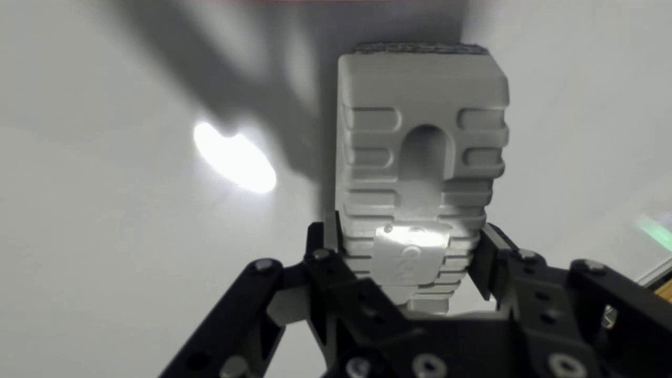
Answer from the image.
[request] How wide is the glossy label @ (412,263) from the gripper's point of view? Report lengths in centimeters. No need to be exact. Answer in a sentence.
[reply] The glossy label @ (412,263) measures 3 cm across.
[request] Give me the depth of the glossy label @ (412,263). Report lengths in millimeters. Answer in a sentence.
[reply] The glossy label @ (412,263) appears at a camera distance of 155 mm.
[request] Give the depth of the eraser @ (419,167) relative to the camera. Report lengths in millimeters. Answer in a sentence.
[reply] Measured from the camera, the eraser @ (419,167) is 136 mm away.
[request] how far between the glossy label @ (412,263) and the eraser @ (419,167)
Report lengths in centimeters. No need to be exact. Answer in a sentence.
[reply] Between the glossy label @ (412,263) and the eraser @ (419,167), the distance is 4 cm.
